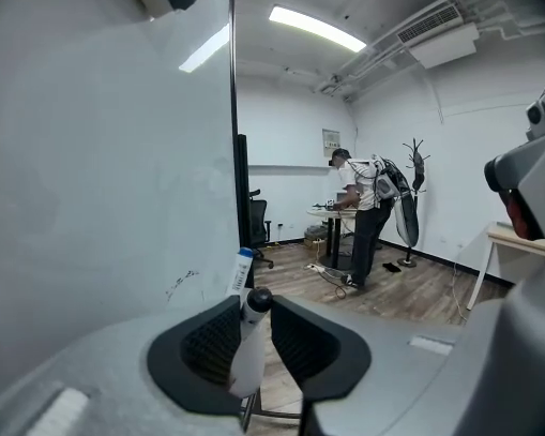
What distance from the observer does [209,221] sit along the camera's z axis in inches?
7.08

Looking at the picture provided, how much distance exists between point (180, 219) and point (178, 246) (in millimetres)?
24

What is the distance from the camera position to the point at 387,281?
68.44 inches

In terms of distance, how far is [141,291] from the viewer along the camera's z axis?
78 millimetres

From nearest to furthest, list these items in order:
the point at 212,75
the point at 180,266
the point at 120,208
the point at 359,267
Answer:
the point at 120,208 < the point at 180,266 < the point at 212,75 < the point at 359,267

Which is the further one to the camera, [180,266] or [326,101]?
[326,101]

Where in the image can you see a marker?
(247, 349)

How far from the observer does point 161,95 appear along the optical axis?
0.088 meters

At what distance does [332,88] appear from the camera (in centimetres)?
254.5

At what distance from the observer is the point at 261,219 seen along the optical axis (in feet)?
8.104

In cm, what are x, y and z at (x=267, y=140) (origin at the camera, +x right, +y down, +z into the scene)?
(-7.3, -130.3, 257.4)

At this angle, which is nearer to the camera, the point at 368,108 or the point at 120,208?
the point at 120,208

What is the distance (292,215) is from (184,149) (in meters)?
2.944

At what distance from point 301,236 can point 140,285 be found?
10.511 ft

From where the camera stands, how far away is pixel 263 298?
0.097 metres

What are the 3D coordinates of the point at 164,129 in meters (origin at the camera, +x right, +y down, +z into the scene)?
(-0.081, -0.069, 0.098)

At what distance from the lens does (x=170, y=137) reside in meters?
0.107

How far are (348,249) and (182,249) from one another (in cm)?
289.9
